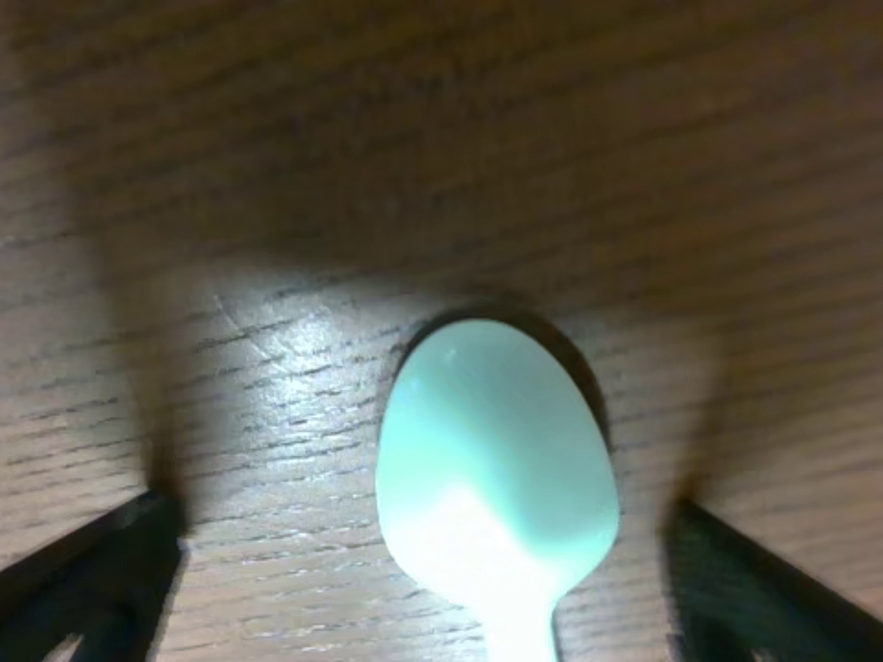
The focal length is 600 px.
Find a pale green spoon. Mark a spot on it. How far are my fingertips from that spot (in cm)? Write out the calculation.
Where the fingertips would meet: pixel (412, 547), depth ~ 9.5 cm
Pale green spoon: pixel (495, 480), depth ~ 7.5 cm
Ahead = object depth - fingertip depth = 7.5 - 9.5 = -2.0 cm
Right of the fingertips ~ 1.1 cm
Down from the fingertips ~ -1.6 cm
Total distance = sqrt(ahead**2 + right**2 + down**2) = sqrt((-2.0)**2 + 1.1**2 + (-1.6)**2) = 2.8 cm
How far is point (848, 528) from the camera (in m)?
0.10
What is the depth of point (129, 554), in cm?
8.0
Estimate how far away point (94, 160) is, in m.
0.07
